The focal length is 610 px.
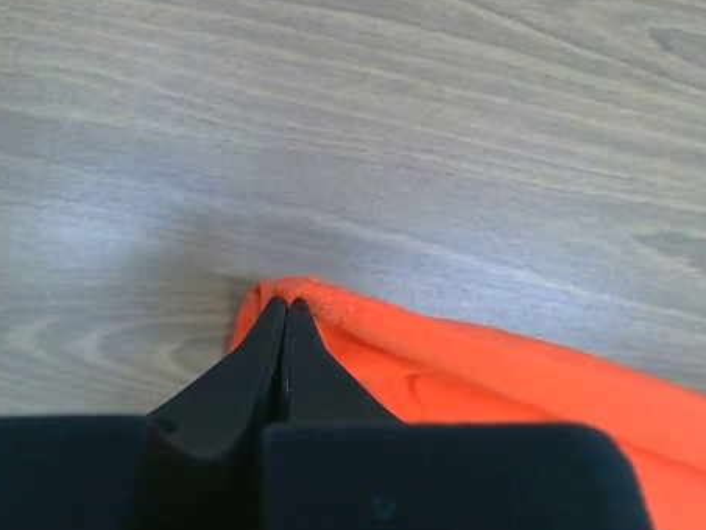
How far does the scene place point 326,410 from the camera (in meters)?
0.083

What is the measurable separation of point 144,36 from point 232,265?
9.1cm

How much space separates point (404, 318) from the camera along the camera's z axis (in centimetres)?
24.4

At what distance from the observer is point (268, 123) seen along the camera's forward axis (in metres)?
0.230

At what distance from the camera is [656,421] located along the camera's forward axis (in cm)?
27.6

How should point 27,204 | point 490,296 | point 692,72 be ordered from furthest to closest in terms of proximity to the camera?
point 692,72 > point 490,296 > point 27,204

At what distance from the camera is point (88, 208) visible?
0.212 meters

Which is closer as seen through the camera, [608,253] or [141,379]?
[141,379]

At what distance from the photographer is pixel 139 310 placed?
217 millimetres

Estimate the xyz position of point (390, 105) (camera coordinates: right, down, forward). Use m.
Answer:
(0.015, -0.064, 0.245)

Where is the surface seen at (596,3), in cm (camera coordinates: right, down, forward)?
(10.8, -11.6, 27.2)

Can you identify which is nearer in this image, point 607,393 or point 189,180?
point 189,180

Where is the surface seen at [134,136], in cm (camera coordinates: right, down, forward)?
(-8.0, -4.7, 21.6)

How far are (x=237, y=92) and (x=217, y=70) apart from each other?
0.011 metres

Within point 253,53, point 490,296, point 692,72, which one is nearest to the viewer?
point 253,53

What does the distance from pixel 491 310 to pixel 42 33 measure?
203mm

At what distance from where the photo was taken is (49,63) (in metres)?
0.208

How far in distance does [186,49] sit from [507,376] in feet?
0.591

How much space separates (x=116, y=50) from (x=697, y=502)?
311 mm

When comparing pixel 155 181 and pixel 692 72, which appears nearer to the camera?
pixel 155 181

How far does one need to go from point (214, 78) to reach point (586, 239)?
0.171 metres

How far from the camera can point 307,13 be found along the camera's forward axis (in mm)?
235

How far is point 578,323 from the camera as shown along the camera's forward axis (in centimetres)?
26.9
